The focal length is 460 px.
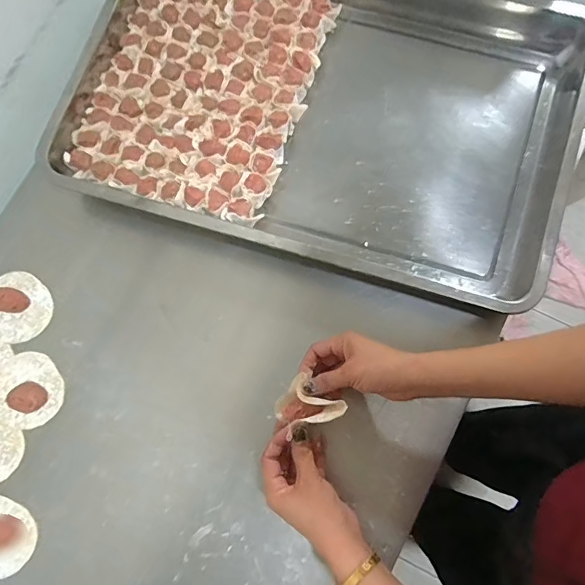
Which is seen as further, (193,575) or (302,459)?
(193,575)

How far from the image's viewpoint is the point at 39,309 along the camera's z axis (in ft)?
1.872

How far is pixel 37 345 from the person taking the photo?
0.558 metres

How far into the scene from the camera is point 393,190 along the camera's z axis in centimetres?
56.7

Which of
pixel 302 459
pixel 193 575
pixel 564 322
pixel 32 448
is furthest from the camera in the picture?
pixel 564 322

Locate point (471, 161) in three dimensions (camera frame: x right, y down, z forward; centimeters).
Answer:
(22.1, -15.8, 56.5)

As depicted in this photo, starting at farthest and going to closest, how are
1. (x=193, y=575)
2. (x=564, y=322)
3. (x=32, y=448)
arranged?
(x=564, y=322) → (x=32, y=448) → (x=193, y=575)

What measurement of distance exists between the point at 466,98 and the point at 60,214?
0.514m

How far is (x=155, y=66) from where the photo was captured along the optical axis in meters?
0.610

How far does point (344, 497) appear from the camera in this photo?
18.69 inches

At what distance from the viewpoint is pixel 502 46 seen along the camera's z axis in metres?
0.591

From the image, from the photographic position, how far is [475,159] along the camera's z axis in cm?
56.4

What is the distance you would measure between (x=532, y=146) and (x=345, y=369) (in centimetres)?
37.7

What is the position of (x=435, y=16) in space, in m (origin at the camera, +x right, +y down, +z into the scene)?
(0.183, -0.342, 0.605)

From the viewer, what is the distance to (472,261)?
1.710 feet

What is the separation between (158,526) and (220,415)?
0.445ft

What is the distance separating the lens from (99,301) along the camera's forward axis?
0.562m

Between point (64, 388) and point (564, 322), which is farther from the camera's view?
point (564, 322)

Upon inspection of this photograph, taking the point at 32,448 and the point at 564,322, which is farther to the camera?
the point at 564,322

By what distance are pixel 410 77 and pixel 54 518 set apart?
67.7 cm

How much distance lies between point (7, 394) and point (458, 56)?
2.221 ft

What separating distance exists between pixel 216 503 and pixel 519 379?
33.8 centimetres

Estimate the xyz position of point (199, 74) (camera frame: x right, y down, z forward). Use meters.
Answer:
(-0.109, -0.259, 0.605)
